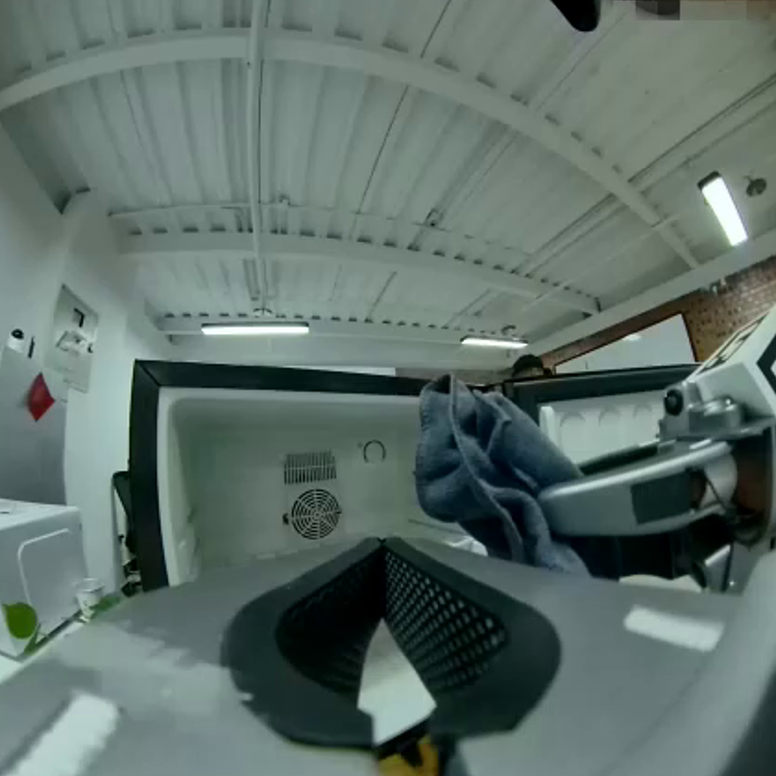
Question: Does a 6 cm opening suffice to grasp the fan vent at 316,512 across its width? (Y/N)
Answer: N

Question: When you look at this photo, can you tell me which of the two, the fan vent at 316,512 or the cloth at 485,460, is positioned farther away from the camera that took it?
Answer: Of the pair the fan vent at 316,512 and the cloth at 485,460, the one farther out is the fan vent.

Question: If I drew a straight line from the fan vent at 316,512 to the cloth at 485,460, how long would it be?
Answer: The real-world distance between the fan vent at 316,512 and the cloth at 485,460 is approximately 35.6 cm.

